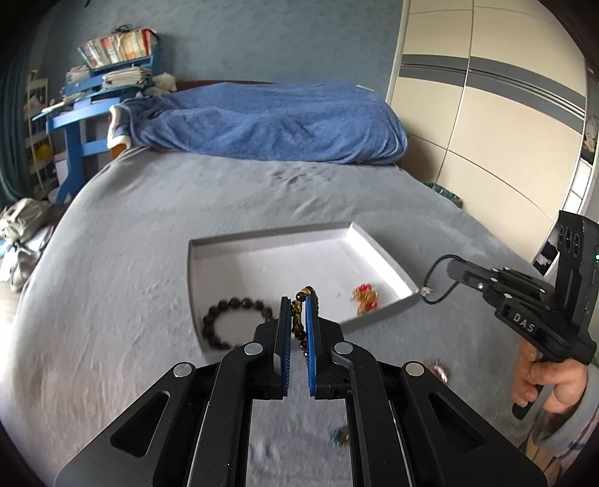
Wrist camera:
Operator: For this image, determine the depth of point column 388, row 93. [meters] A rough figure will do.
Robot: 1.66 m
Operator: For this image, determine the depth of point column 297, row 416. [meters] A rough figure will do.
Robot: 0.18 m
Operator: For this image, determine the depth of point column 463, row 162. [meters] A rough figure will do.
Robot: 1.15 m
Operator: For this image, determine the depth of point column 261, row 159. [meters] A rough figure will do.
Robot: 0.90 m
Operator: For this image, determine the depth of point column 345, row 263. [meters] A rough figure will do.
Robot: 0.38 m
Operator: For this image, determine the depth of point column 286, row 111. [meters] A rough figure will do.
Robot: 0.95 m
